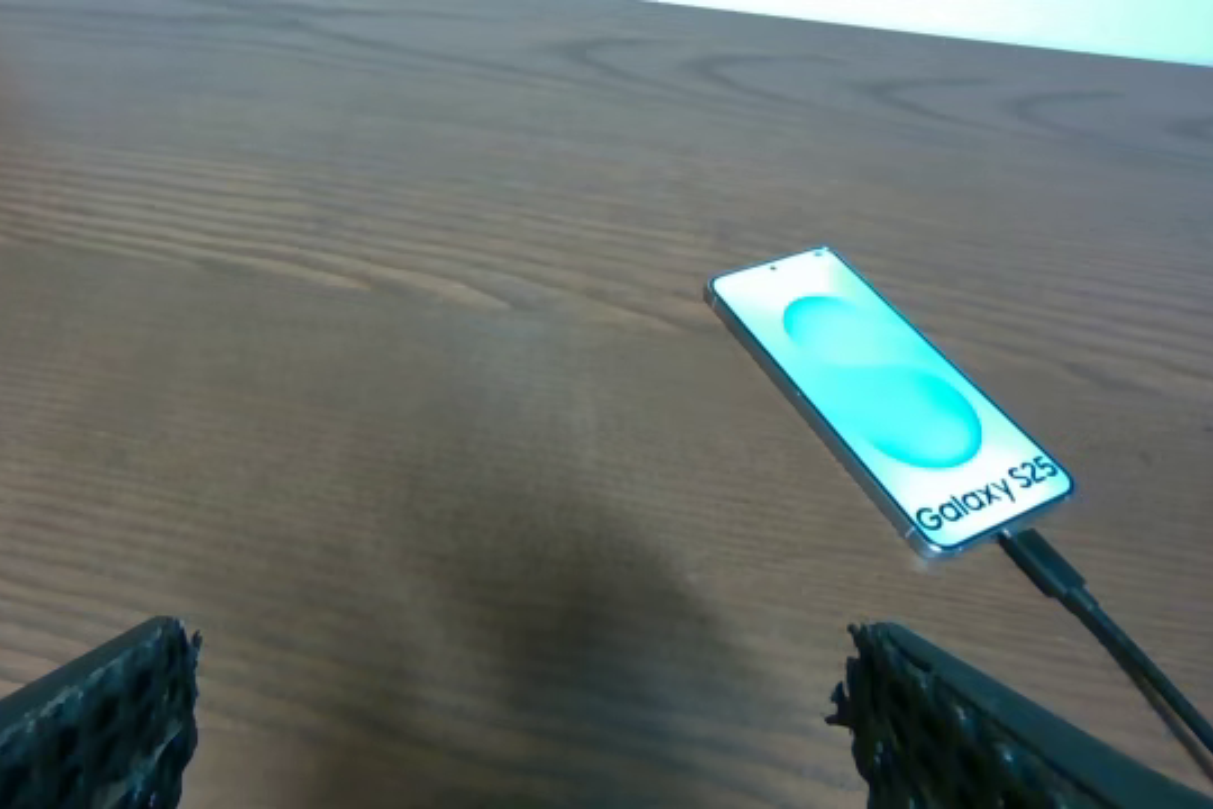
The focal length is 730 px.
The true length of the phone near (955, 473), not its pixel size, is 6 in.
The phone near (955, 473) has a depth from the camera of 10 in.
